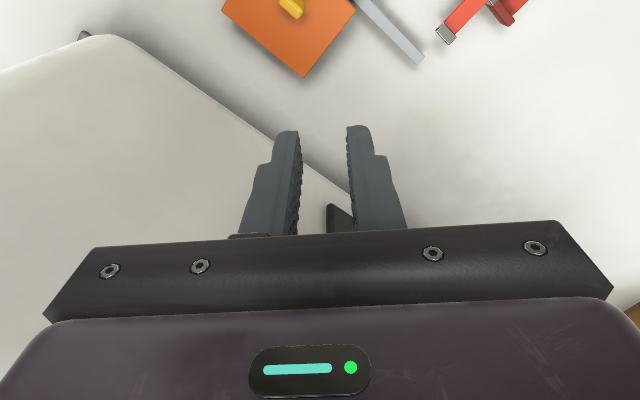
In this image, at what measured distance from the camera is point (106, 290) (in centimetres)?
7.1

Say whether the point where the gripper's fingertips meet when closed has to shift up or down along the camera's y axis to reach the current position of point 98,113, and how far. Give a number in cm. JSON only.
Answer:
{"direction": "up", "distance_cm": 5.2}

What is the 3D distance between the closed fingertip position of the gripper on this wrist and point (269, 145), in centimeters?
32.5

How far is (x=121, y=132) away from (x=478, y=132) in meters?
0.471

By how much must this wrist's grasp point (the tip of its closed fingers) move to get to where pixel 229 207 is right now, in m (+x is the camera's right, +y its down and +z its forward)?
(-0.093, 0.033, 0.176)

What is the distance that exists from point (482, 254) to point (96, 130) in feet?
1.055

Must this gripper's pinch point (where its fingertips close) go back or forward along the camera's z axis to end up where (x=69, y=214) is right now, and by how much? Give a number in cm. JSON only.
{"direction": "forward", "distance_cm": 6.6}

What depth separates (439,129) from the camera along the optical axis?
510 mm

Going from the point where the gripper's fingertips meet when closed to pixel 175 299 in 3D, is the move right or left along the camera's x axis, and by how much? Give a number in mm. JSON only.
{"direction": "left", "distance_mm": 31}

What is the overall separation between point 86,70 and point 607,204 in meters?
0.791

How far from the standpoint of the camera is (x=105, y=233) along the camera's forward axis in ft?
0.774

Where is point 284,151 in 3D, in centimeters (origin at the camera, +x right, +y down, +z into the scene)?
(-1.5, -2.0, 14.0)

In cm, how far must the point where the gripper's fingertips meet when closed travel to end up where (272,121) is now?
36.2

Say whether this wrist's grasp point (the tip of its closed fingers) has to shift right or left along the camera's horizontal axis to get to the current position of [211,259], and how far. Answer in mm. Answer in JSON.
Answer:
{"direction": "left", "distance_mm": 26}

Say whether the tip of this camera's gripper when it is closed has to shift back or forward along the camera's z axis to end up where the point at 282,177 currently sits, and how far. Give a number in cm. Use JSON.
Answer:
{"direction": "back", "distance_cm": 3.7}

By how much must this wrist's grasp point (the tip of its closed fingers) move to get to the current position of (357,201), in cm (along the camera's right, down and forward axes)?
(1.0, 2.6, -5.3)

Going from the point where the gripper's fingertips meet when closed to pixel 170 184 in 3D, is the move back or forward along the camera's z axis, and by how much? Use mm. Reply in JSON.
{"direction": "forward", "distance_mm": 143}

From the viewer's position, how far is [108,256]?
7.9 cm

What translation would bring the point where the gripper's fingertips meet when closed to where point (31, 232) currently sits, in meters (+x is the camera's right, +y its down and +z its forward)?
(-0.178, 0.045, 0.044)

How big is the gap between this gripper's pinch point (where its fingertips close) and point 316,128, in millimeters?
359
